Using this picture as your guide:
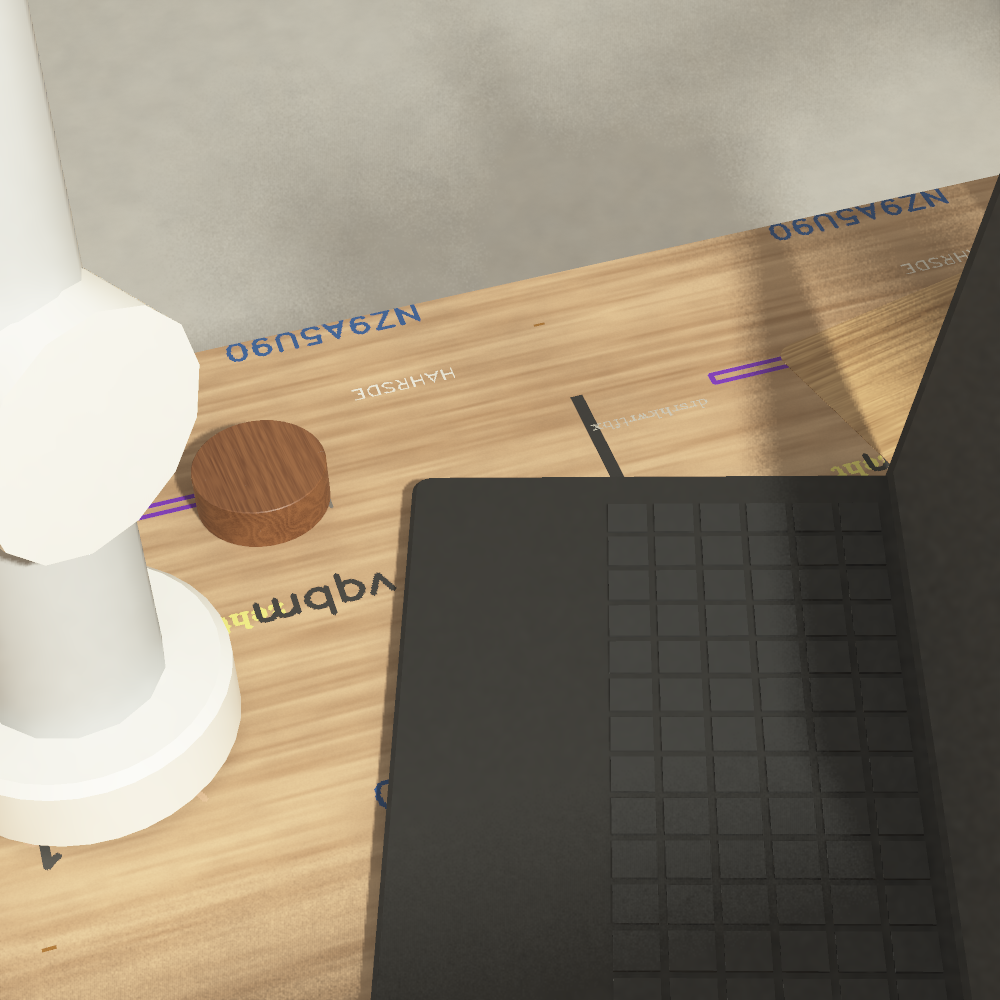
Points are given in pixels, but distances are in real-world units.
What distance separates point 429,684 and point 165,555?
0.141m

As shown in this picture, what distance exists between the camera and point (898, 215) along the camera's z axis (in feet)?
3.401

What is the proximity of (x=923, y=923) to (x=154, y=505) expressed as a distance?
0.372 meters

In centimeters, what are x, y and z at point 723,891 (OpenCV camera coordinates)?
(7.8, 13.7, 74.4)

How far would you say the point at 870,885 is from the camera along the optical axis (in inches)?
29.26

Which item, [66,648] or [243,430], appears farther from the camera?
[243,430]

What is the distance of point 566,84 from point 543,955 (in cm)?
191.8

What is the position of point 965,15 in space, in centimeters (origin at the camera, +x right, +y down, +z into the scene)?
(57.0, -59.3, 261.0)

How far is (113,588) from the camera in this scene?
0.740 metres

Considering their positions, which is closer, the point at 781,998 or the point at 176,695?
the point at 781,998

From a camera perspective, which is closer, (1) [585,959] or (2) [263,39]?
(1) [585,959]

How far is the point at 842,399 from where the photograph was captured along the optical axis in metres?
0.943

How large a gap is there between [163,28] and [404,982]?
2105 mm

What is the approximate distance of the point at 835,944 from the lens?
0.728 meters

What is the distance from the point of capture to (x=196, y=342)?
7.270 ft

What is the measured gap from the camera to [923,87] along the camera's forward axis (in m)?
2.502

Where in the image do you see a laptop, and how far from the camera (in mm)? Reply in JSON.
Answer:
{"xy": [709, 722], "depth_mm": 799}

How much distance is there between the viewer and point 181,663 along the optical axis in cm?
79.9
